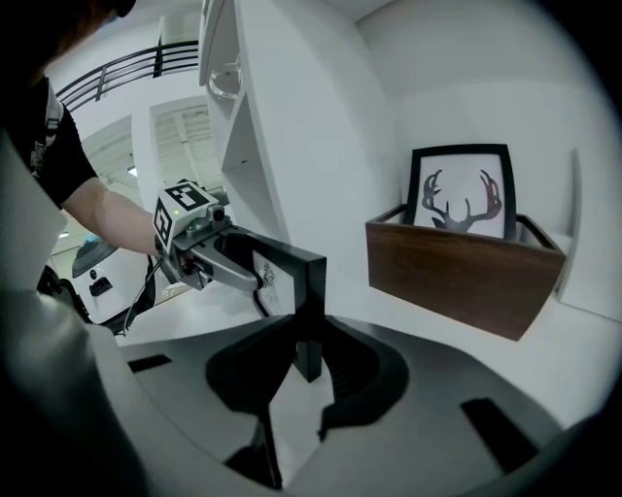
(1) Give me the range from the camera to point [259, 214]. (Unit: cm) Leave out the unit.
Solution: 35.5
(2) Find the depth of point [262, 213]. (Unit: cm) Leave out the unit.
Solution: 36.0
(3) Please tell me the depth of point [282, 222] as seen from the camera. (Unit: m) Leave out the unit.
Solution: 0.116
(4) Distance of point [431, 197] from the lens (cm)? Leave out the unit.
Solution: 17.4
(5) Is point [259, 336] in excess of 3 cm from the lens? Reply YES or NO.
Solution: YES.
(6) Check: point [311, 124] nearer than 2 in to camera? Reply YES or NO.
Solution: NO.
